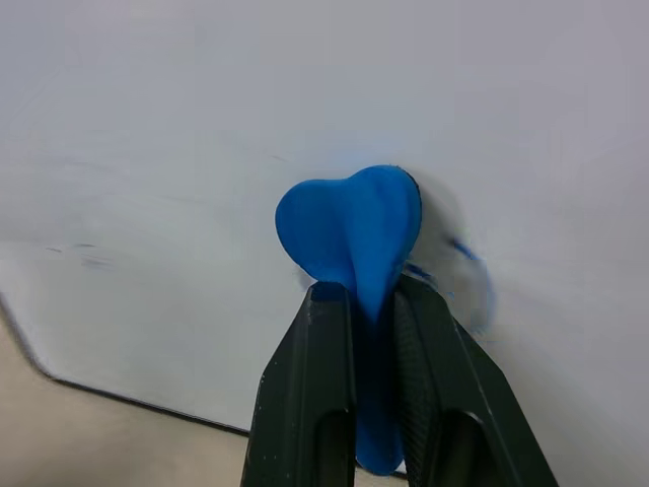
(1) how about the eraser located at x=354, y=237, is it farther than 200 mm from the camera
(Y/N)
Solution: N
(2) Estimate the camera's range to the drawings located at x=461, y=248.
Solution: 98 mm
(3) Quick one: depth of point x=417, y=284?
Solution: 85 mm
